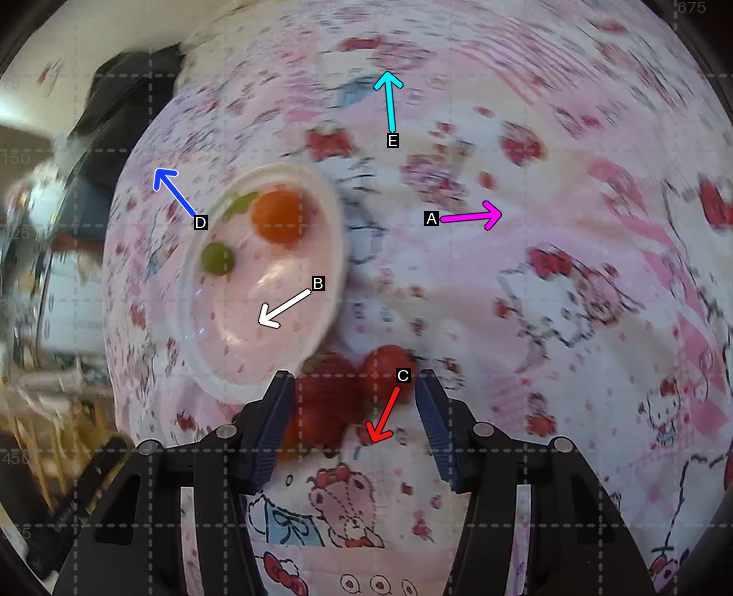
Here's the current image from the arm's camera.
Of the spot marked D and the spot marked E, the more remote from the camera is the spot marked D.
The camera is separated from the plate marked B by twenty-two centimetres.
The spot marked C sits fifteen centimetres from the camera.
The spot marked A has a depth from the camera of fourteen centimetres.
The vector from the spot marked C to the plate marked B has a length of thirteen centimetres.
